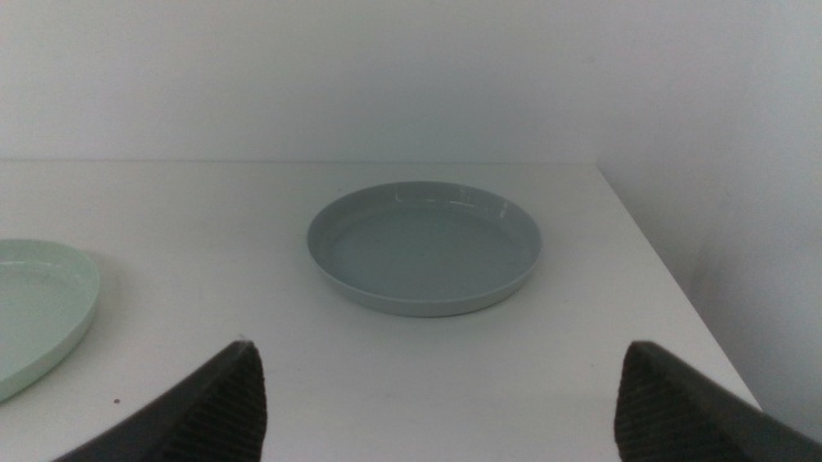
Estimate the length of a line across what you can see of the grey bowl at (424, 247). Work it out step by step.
True span ≈ 18.2 cm
Opposite edges: (308, 249), (540, 249)
Apparent span = 540 - 308 = 232 px
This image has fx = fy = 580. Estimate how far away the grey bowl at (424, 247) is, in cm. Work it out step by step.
Depth = focal length × true span / apparent span = 580 × 18.2 / 232 = 45.5 cm
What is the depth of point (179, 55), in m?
0.588
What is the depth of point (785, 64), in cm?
54.5
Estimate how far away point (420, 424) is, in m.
0.329
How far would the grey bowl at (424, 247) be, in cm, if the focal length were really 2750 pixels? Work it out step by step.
Depth = focal length × true span / apparent span = 2750 × 18.2 / 232 = 215.7 cm
